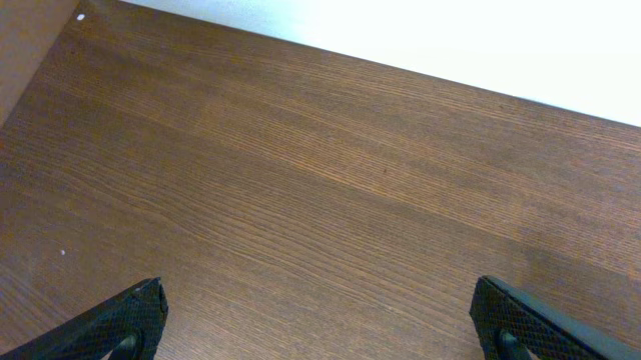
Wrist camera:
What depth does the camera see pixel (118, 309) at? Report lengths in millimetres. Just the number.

74

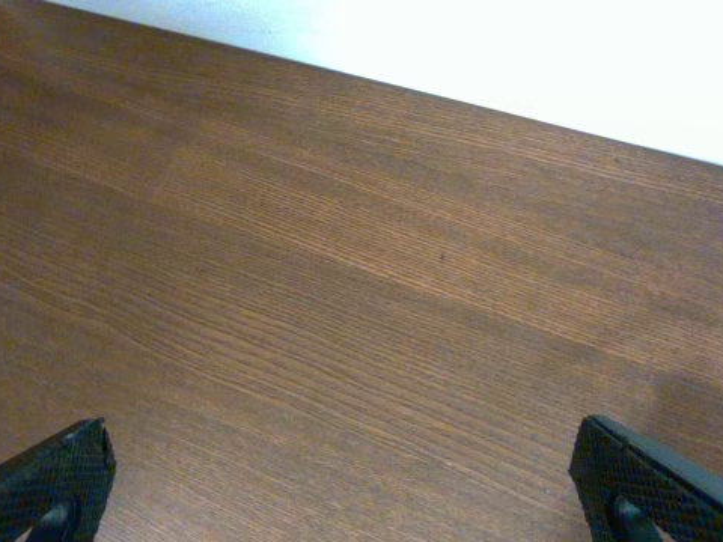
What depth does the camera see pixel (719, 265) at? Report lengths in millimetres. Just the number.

327

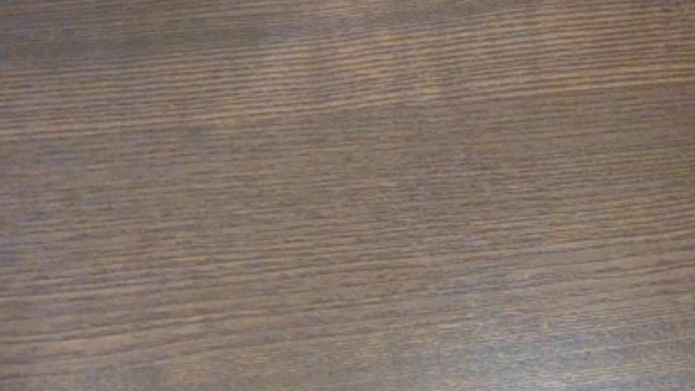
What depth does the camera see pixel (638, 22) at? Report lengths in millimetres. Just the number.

282

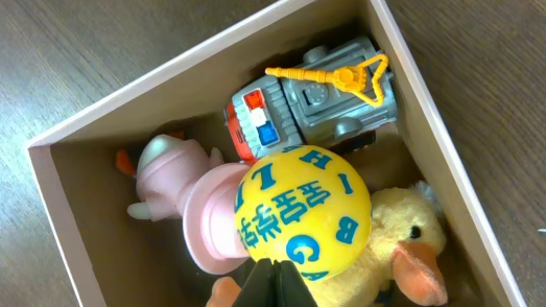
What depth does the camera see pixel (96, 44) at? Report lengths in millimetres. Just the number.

284

